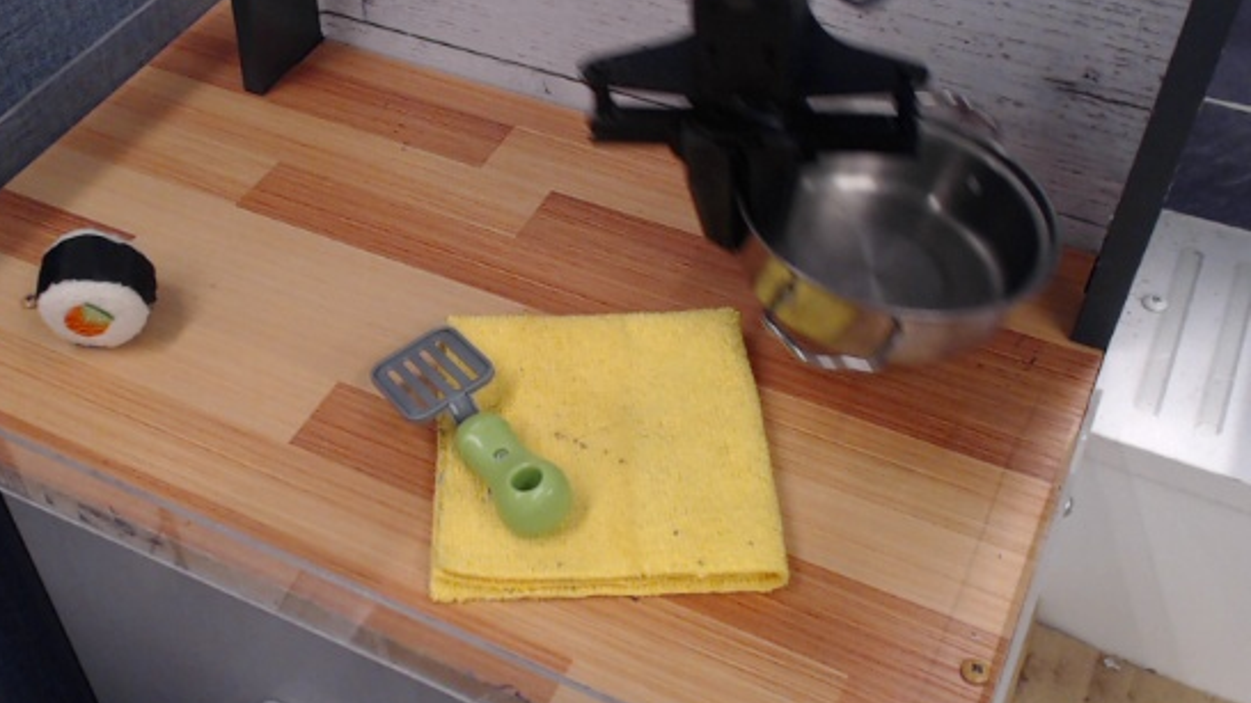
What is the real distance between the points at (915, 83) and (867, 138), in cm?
2.5
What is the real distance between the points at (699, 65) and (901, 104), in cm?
6.1
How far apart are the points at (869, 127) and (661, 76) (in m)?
0.07
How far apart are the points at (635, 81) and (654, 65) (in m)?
0.009
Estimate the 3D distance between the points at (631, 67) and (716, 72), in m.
0.03
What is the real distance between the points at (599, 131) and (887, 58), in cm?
9.1
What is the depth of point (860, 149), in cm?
42.6
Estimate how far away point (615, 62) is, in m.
0.43
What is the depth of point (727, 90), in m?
0.41
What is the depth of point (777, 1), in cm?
38.5
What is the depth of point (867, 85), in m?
0.41
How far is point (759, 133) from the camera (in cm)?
43.0
